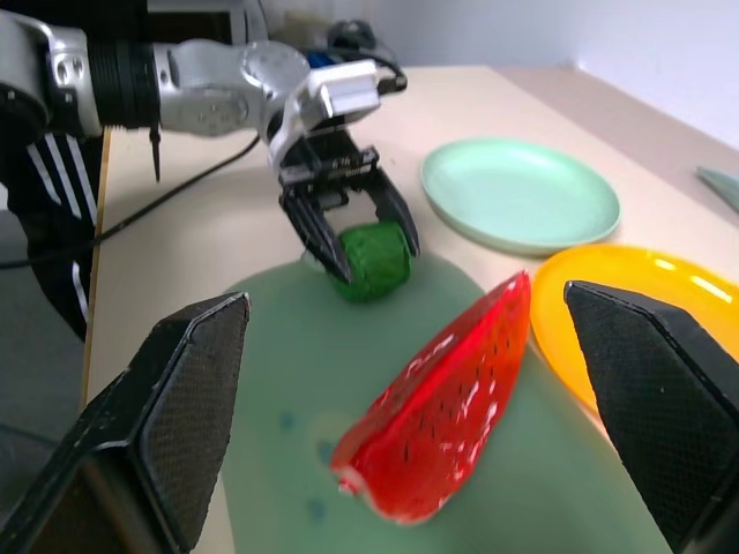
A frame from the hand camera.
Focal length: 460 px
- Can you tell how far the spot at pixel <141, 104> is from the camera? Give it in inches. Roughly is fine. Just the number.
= 12
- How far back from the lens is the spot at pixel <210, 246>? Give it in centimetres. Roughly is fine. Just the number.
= 37
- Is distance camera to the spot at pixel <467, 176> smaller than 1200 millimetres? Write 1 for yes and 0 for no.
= 1
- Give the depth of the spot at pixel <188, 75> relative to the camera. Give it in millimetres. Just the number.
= 303
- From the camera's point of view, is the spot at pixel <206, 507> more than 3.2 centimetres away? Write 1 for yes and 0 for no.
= 1
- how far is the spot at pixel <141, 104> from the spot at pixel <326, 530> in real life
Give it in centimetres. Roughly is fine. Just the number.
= 29
